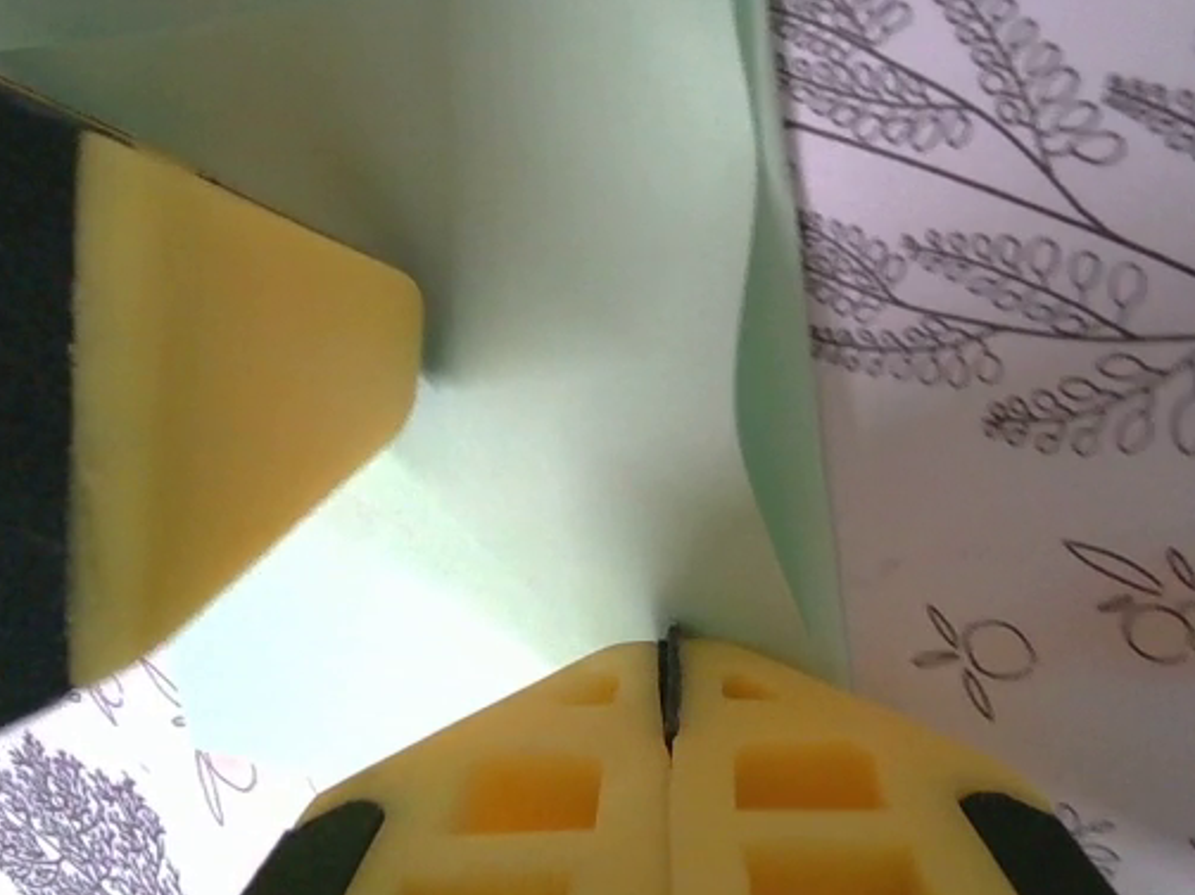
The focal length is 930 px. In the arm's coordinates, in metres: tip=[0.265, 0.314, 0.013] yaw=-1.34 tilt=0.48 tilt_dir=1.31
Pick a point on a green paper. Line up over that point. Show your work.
Green paper: pixel (526, 124)
Spot straight below the gripper: (678, 677)
Gap right in the picture ≈ -0.014 m
Gap up in the picture ≈ 0.056 m
Picture right, in the arm's axes = (cos(yaw), sin(yaw)) = (cos(-1.34), sin(-1.34)) = (0.229, -0.973)
Picture up, in the arm's axes = (-sin(yaw), cos(yaw)) = (0.973, 0.229)
Move = gap right * picture right + gap up * picture up = -0.014 * (0.229, -0.973) + 0.056 * (0.973, 0.229) = (0.051, 0.026) m
New position = tip + move = (0.265, 0.314) + (0.051, 0.026) = (0.316, 0.340) m
Distance to move = sqrt(0.051^2 + 0.026^2) = 0.057 m
Lined up already (within 0.02 m)? 0.057 >= 0.02, so no
